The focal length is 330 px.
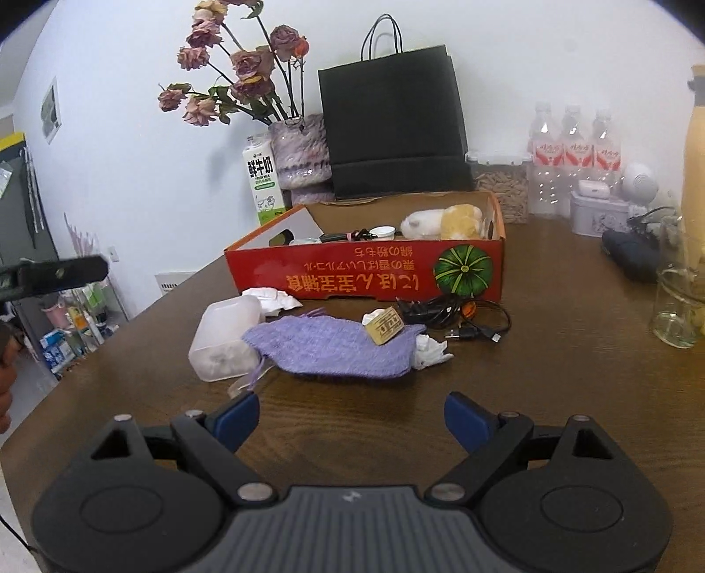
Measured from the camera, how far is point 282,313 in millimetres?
366

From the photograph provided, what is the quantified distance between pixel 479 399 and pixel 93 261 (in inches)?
11.22

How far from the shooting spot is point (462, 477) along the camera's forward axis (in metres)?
0.061

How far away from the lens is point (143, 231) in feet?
3.619

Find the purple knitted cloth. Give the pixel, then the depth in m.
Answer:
(335, 348), 0.264 m

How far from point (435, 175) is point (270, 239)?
0.293 meters

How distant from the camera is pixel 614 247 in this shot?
0.334 meters

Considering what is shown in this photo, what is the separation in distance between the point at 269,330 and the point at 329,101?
0.470 meters

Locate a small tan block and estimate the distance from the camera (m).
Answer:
(387, 325), 0.280 m

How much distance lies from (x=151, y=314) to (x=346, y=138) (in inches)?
17.84

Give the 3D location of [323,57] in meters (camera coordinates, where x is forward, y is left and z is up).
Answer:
(0.536, 0.063, 0.555)

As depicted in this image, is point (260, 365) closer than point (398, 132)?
Yes

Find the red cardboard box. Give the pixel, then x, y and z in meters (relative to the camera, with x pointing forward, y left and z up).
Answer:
[366, 273], at (0.333, -0.014, 0.045)

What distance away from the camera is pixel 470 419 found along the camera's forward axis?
0.106m

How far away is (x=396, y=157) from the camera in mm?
519

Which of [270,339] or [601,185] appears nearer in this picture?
[270,339]

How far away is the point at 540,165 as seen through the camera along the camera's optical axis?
1.507 ft

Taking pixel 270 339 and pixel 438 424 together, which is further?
pixel 270 339

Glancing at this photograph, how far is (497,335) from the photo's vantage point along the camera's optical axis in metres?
0.254

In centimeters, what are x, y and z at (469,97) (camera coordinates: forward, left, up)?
(49.0, -22.1, 41.7)
